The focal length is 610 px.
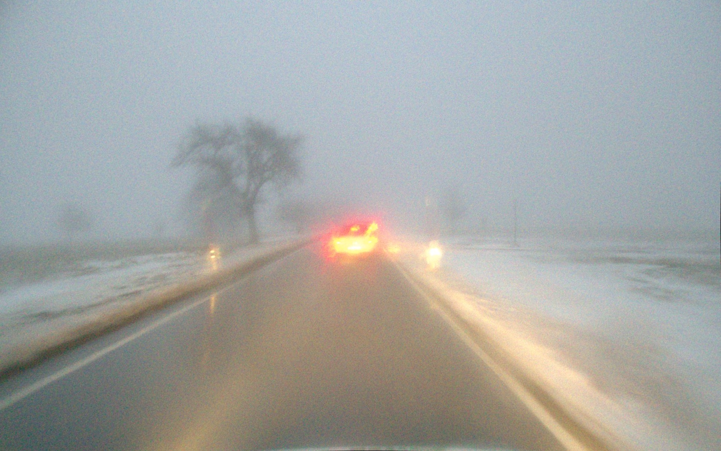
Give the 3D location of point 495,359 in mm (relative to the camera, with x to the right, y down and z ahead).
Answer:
(1488, 1512, 6980)

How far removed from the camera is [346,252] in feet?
78.9

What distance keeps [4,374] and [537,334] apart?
6246 mm

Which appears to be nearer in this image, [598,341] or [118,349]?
[118,349]

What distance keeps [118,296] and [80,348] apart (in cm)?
552

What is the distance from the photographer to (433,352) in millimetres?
7250

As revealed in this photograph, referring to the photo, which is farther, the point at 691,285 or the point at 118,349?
the point at 691,285

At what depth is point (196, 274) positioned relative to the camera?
57.2ft

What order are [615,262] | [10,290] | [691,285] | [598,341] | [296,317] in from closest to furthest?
1. [598,341]
2. [296,317]
3. [691,285]
4. [10,290]
5. [615,262]

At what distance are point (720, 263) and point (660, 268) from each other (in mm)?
3326

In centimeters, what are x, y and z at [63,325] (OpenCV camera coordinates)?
(-407, 133, 816)

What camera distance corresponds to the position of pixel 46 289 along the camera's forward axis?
1662 cm

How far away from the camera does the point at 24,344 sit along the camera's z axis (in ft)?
22.9

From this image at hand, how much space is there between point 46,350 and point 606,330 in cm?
759

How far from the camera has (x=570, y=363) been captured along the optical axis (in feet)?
22.2

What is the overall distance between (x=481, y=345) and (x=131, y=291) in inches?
347

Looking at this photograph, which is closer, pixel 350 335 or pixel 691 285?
pixel 350 335

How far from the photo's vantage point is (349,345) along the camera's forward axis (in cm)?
765

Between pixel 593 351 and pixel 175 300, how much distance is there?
25.7ft

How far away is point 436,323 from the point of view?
9323 millimetres

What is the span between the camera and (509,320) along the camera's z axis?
9.53m

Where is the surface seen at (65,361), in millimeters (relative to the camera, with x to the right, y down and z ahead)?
(-3413, 1512, 6877)

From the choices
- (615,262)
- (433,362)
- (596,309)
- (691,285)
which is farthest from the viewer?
(615,262)
